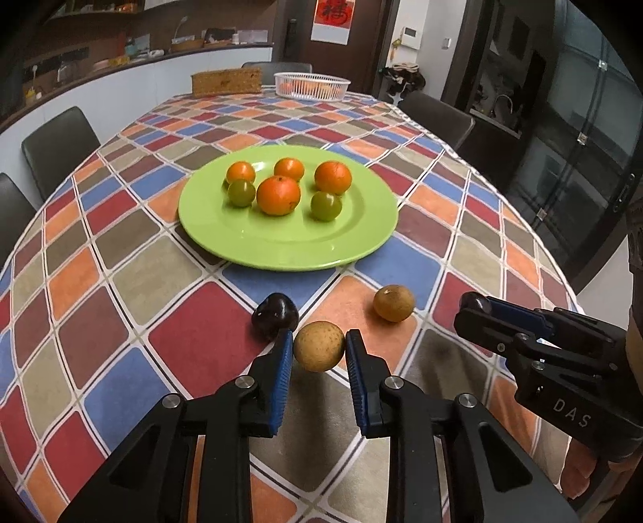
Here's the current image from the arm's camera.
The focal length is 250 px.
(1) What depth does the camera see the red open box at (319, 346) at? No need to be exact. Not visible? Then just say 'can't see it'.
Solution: can't see it
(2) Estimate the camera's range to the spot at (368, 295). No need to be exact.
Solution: 19 centimeters
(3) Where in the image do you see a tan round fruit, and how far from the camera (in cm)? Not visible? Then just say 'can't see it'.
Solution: (320, 351), 12 centimeters
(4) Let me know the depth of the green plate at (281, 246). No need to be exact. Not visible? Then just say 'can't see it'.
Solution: 19 centimeters
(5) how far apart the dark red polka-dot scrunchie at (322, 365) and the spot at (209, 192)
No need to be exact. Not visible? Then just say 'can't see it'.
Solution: can't see it
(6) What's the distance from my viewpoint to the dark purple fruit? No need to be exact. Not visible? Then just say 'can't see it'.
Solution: 14 centimeters
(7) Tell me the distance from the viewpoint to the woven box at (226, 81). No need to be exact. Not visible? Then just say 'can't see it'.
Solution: 61 centimeters
